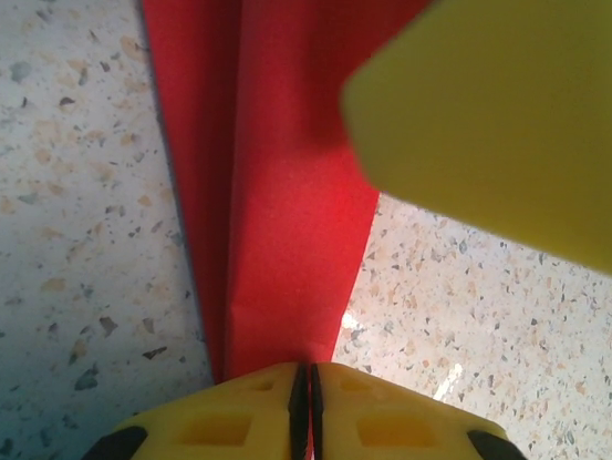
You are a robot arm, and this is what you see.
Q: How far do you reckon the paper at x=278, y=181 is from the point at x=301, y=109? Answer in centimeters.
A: approx. 1.5 centimeters
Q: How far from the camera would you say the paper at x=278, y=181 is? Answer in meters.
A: approx. 0.089 meters
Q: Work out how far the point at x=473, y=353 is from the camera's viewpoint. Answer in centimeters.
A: approx. 12.4 centimeters
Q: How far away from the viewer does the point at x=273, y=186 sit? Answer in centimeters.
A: approx. 8.9 centimeters
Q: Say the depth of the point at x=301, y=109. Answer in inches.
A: approx. 3.5 inches
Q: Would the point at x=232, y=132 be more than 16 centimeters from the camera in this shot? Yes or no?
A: no
